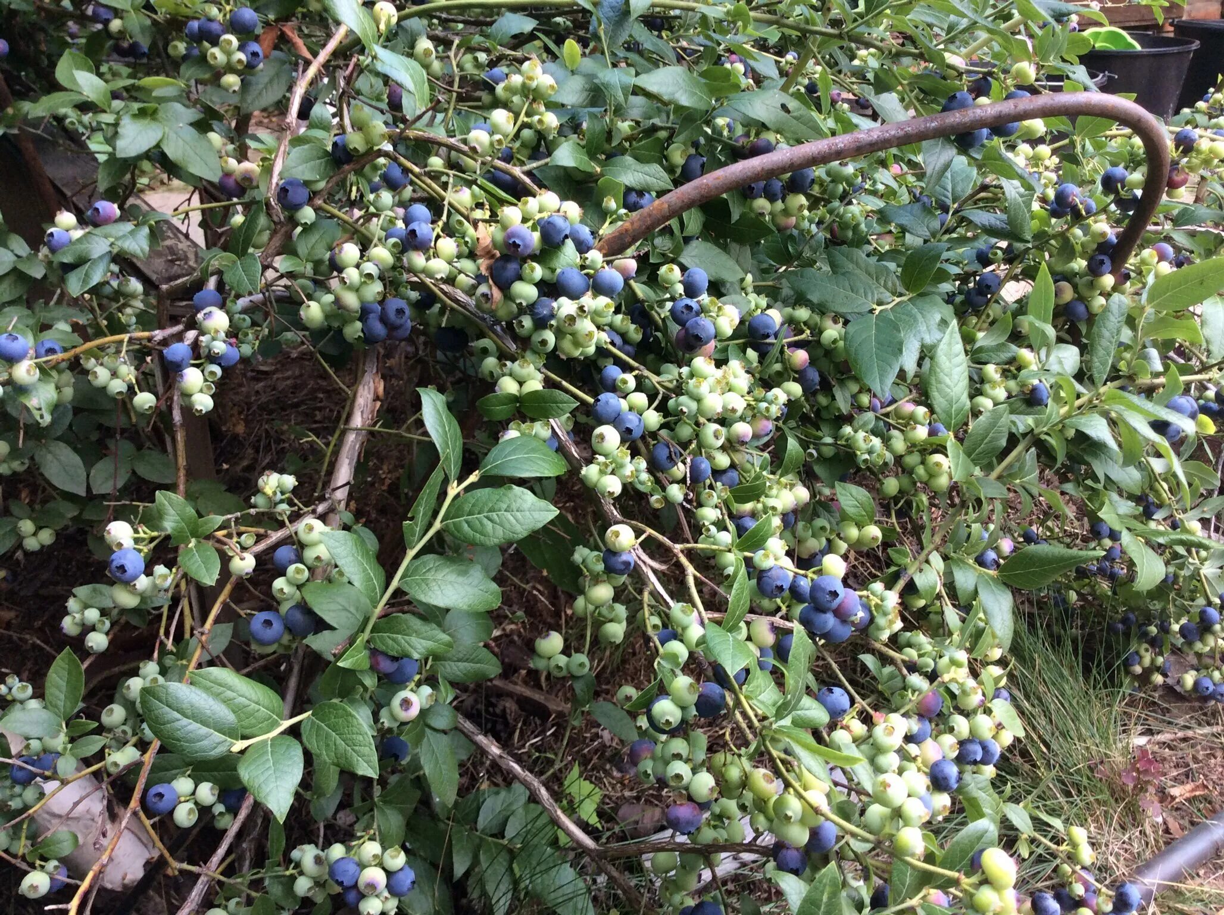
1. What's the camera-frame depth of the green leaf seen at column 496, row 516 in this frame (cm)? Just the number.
46.4
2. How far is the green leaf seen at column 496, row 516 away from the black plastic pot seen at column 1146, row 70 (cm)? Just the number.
191.8
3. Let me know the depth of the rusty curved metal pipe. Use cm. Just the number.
56.0
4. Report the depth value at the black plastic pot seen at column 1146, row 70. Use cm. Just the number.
193.8
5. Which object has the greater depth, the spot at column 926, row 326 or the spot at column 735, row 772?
spot at column 926, row 326
